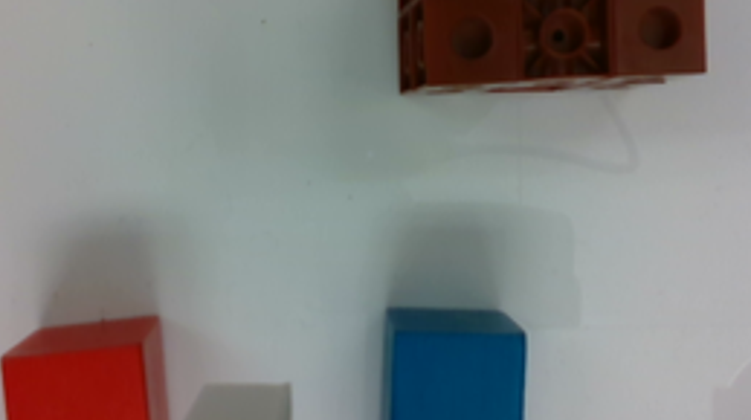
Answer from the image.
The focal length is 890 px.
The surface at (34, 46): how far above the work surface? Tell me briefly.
It's 0.0in up.
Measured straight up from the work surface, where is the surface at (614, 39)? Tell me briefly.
Its height is 1.5in.
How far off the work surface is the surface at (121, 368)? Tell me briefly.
Its height is 1.1in.
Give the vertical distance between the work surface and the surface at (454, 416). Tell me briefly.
It's 1.1in up.
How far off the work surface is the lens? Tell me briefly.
It's 8.4in up.
